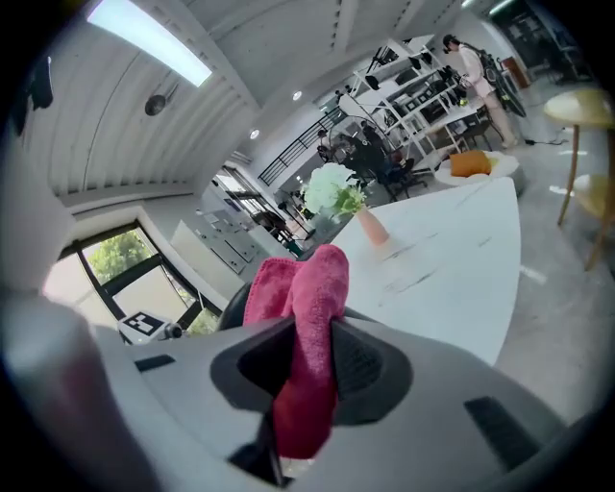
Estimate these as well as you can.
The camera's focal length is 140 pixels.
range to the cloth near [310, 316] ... 0.3 feet
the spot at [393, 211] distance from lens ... 1.7 feet
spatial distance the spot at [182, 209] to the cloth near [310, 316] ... 9.2 feet
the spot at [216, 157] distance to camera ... 6.9 feet
